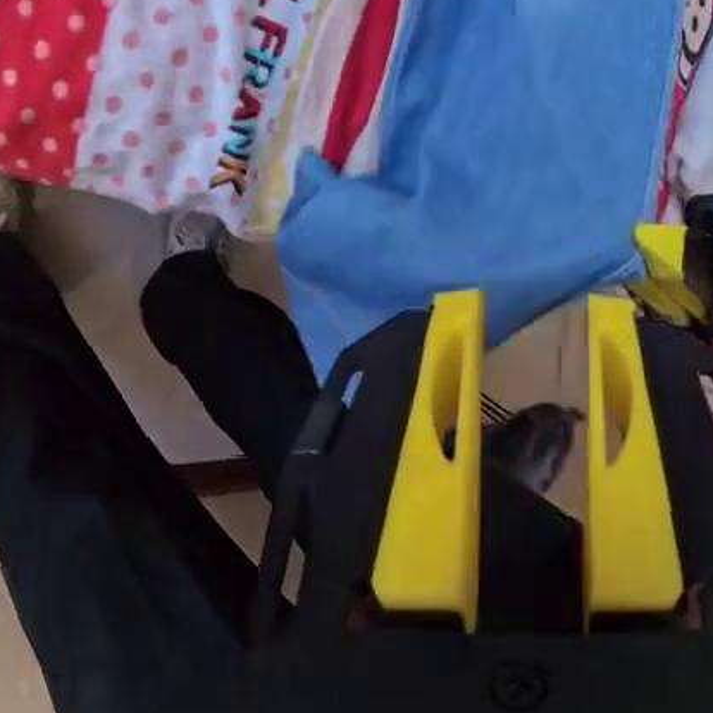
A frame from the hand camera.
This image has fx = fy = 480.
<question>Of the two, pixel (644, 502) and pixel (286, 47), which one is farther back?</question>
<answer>Pixel (286, 47).</answer>
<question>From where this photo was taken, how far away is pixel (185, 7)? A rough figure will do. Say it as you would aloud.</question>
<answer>Nineteen centimetres.</answer>
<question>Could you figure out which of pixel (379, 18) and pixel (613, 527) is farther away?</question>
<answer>Pixel (379, 18).</answer>
